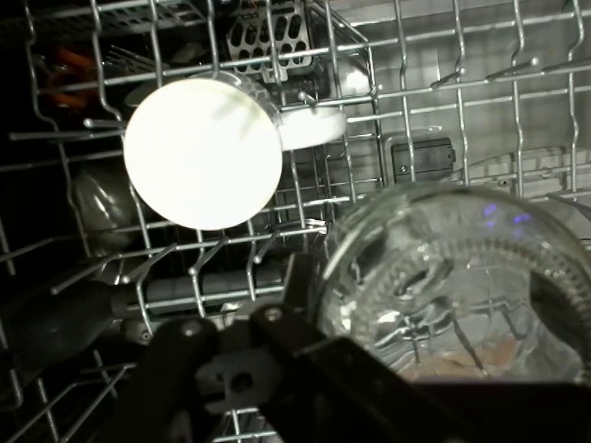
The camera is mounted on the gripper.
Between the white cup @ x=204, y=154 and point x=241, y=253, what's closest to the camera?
That would be the white cup @ x=204, y=154.

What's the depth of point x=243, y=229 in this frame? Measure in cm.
Roughly 39 cm from the viewpoint.

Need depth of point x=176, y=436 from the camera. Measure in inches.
3 in from the camera.

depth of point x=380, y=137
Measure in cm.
That's 74 cm.

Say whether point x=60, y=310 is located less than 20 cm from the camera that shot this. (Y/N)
N

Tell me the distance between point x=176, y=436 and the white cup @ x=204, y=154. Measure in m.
approx 0.19 m

